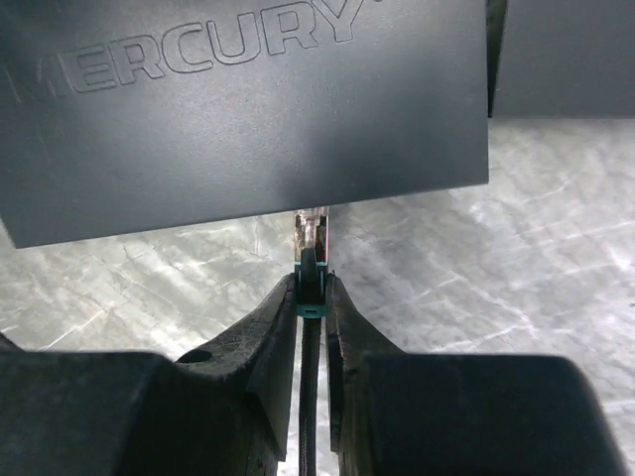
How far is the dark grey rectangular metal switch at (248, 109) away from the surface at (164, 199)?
about 3.9 centimeters
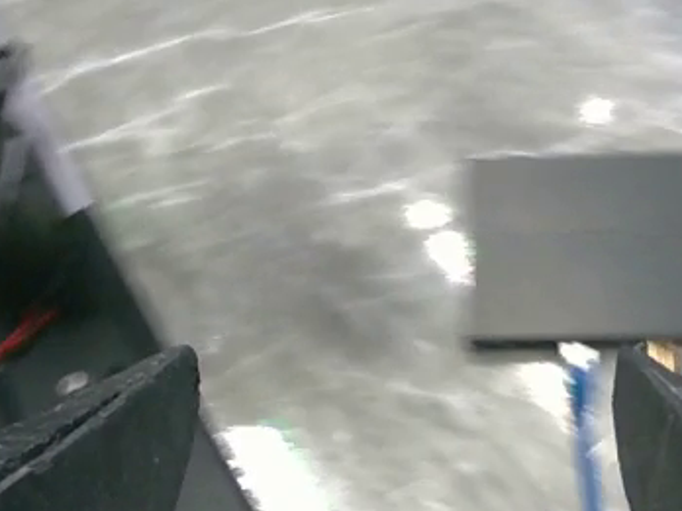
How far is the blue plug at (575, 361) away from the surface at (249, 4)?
about 31.2 centimeters
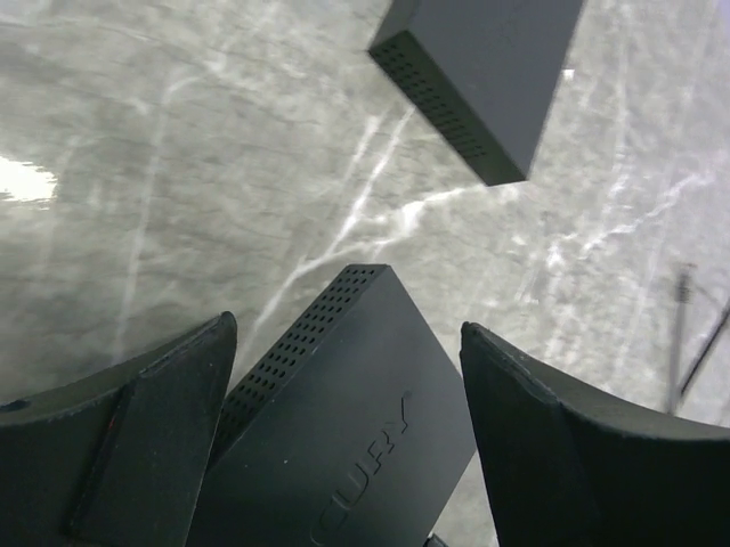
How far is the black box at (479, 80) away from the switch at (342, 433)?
about 16.0 centimeters
